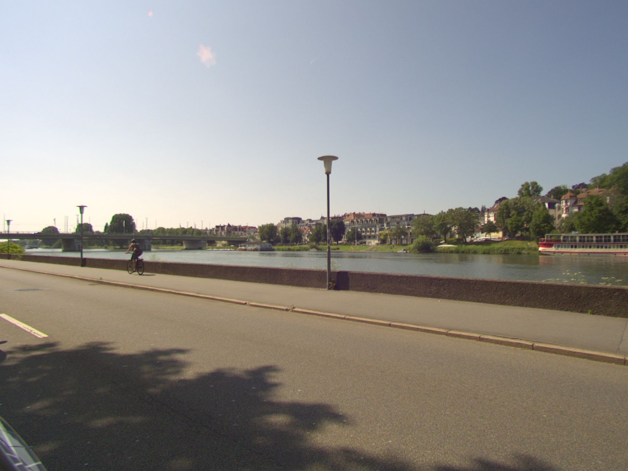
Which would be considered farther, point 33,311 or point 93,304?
point 93,304

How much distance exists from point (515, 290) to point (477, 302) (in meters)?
0.86

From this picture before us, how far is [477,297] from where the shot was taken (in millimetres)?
9131

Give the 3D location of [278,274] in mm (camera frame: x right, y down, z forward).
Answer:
(-1211, 1287, 13575)

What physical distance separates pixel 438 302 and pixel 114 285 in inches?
490

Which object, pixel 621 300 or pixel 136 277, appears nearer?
pixel 621 300

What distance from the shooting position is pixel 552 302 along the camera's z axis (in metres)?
8.12

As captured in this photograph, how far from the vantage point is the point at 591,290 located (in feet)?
25.2

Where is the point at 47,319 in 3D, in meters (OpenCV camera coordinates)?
(-5.33, 1.62, 7.95)

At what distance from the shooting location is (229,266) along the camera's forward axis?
1875 centimetres

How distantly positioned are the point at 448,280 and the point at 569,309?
2505 mm

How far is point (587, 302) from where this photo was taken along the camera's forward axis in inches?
304

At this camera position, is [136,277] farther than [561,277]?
Yes

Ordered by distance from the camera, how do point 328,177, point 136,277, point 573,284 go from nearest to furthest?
point 573,284 → point 328,177 → point 136,277

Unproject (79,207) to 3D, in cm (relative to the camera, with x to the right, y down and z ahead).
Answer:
(-1553, -178, 2622)

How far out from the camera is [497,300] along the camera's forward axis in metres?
8.77

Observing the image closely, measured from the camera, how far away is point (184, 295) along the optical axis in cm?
1201

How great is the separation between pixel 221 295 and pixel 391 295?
475cm

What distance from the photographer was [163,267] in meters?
18.9

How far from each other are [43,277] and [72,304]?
12.6 metres

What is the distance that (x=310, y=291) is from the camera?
12109 millimetres

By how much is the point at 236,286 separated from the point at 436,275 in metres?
6.73

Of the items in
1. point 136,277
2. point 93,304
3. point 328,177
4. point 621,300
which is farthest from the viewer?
point 136,277
